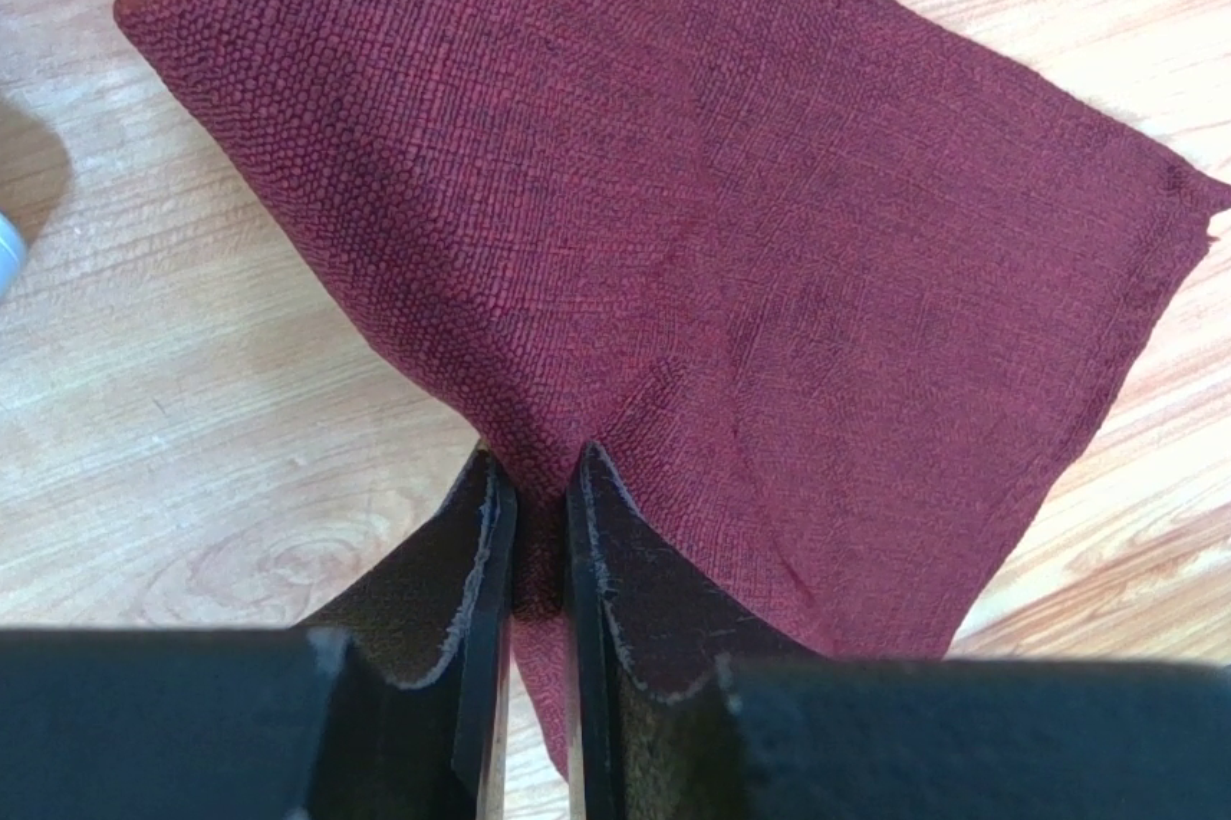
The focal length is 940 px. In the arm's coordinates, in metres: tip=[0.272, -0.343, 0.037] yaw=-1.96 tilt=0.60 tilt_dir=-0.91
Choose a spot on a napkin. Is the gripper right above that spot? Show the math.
Napkin: at (737, 181)
Where the gripper would land: (497, 396)
Gap right in the picture ≈ 0.044 m
Gap up in the picture ≈ 0.038 m
Picture right, in the arm's axes = (cos(yaw), sin(yaw)) = (cos(-1.96), sin(-1.96)) = (-0.379, -0.925)
Picture up, in the arm's axes = (-sin(yaw), cos(yaw)) = (0.925, -0.379)
Move = gap right * picture right + gap up * picture up = 0.044 * (-0.379, -0.925) + 0.038 * (0.925, -0.379) = (0.018, -0.055) m
New position = tip + move = (0.272, -0.343) + (0.018, -0.055) = (0.290, -0.398) m
Distance to move = sqrt(0.018^2 + (-0.055)^2) = 0.058 m
Lined up (within 0.02 m)? 0.058 >= 0.02, so no
